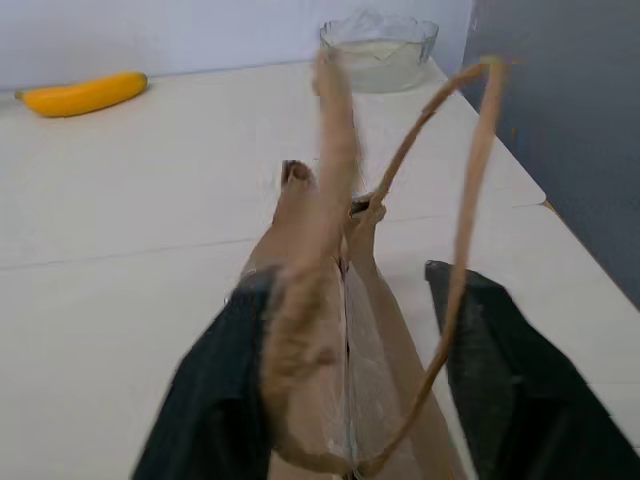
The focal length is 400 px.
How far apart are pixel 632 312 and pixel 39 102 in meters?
0.704

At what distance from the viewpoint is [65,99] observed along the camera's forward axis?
0.542 metres

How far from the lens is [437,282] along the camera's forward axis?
3.82 inches

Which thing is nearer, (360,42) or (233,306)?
(233,306)

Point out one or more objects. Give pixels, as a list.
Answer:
- tan cord handles [467,231]

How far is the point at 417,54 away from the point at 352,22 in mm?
122

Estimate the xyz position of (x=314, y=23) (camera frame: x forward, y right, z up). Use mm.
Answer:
(598, -1, 331)

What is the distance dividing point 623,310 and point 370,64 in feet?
1.361

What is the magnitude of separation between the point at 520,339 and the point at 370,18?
2.067ft

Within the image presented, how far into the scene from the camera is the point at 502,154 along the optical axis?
0.411 metres

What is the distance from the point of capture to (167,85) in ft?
2.017

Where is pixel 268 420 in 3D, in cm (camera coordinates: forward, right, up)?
(6.8, -0.8, -3.1)

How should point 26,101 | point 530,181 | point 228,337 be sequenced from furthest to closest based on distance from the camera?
point 26,101, point 530,181, point 228,337

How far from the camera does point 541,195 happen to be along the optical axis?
366 millimetres

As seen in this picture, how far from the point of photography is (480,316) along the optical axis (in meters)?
0.071

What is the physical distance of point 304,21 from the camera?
1.959 ft

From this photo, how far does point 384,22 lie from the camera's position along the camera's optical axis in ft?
1.937
